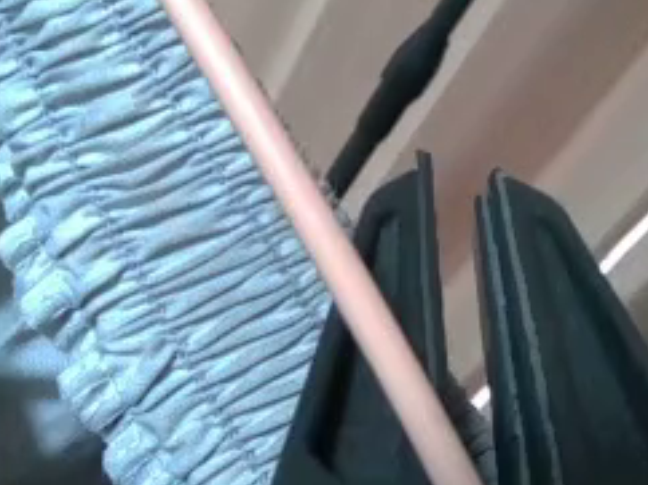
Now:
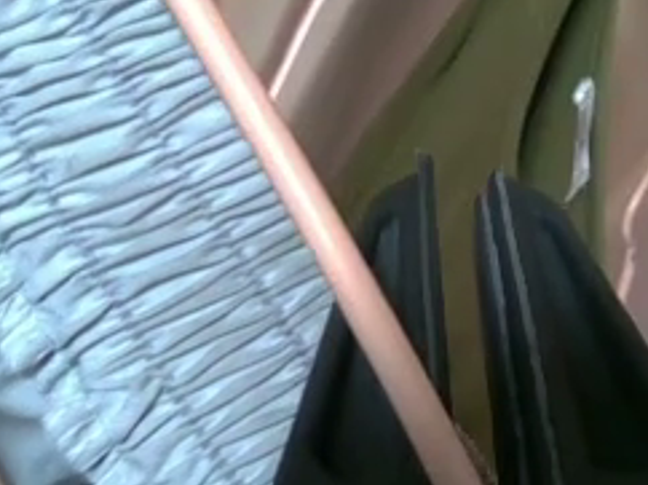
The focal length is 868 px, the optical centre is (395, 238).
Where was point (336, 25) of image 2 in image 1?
out of view
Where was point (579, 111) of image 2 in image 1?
out of view
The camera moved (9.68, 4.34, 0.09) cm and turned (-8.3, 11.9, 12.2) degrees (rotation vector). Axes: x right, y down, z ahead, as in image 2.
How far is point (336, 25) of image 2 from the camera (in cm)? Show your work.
In image 1: out of view, so can't triangulate
Estimated depth: about 66.5 cm
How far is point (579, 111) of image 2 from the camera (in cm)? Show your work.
In image 1: out of view, so can't triangulate
Estimated depth: about 39.3 cm
